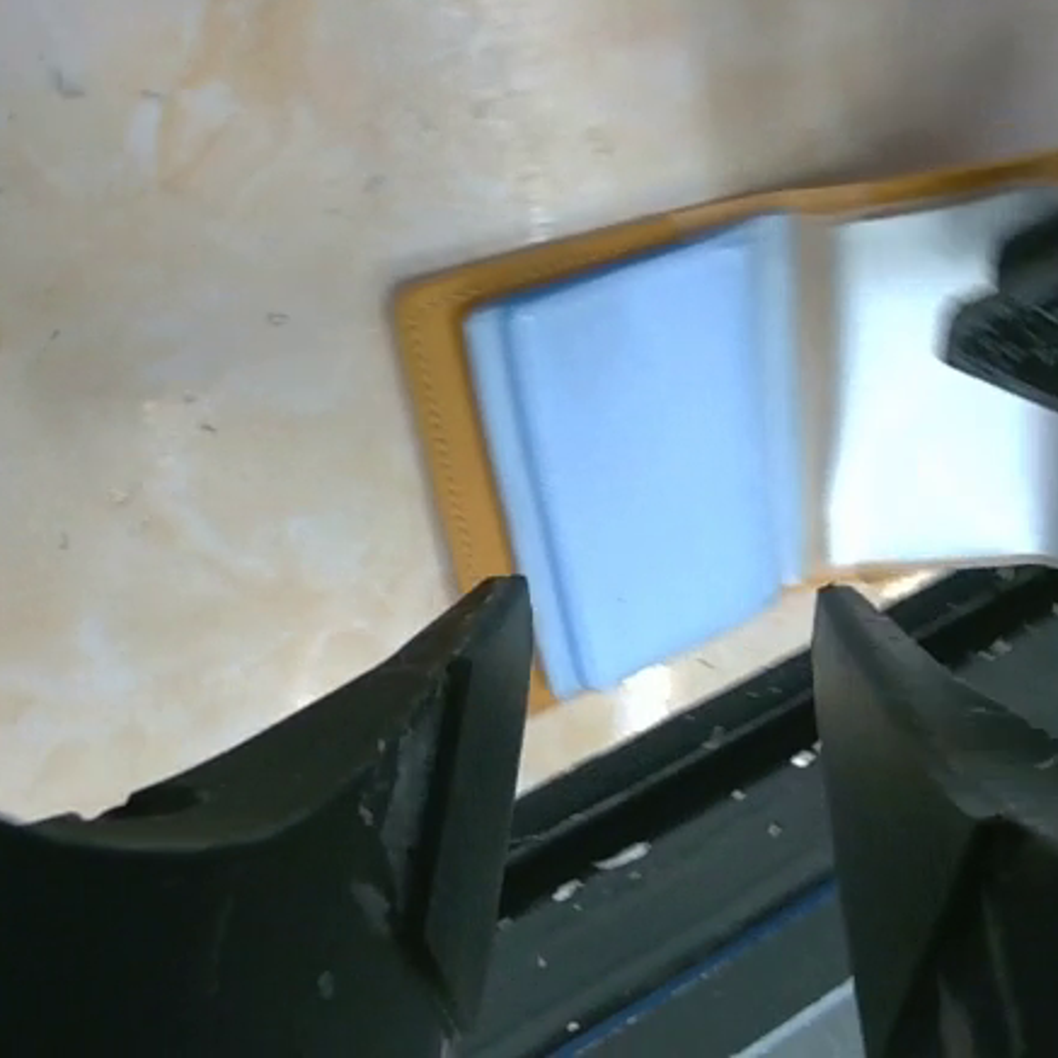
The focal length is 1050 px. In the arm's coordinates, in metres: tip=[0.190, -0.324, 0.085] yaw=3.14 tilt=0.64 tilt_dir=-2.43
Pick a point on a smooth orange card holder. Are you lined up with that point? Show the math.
Smooth orange card holder: pixel (437, 301)
Going straight down, the gripper lands at: (491, 439)
Gap right in the image ≈ -0.006 m
Gap up in the image ≈ 0.027 m
Image right, in the arm's axes = (cos(yaw), sin(yaw)) = (cos(3.14), sin(3.14)) = (-1.000, 0.002)
Image up, in the arm's axes = (-sin(yaw), cos(yaw)) = (-0.002, -1.000)
Move = gap right × image right + gap up × image up = -0.006 × (-1.000, 0.002) + 0.027 × (-0.002, -1.000) = (0.006, -0.027) m
Goal = tip + move = (0.190, -0.324) + (0.006, -0.027) = (0.196, -0.351) m
Distance to move = √(0.006² + (-0.027)²) = 0.028 m
Lined up (within 0.02 m)? 0.028 ≥ 0.02, so no
